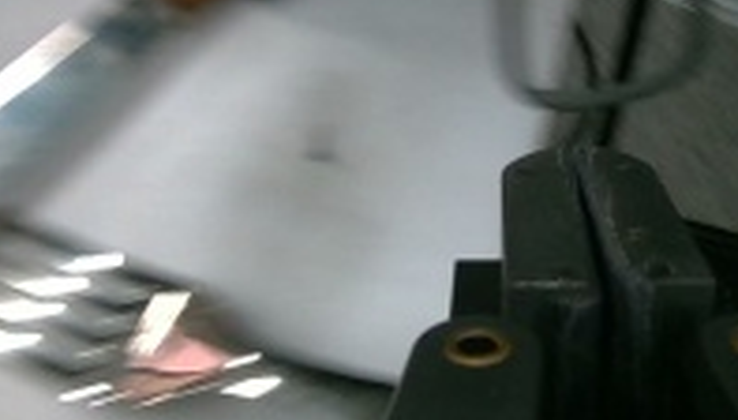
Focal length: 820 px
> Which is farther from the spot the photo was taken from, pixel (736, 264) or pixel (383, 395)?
pixel (736, 264)
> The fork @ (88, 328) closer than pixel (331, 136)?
yes
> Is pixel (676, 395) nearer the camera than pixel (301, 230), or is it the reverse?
pixel (676, 395)
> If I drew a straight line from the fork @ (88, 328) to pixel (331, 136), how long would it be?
0.061m
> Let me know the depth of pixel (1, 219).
0.164m
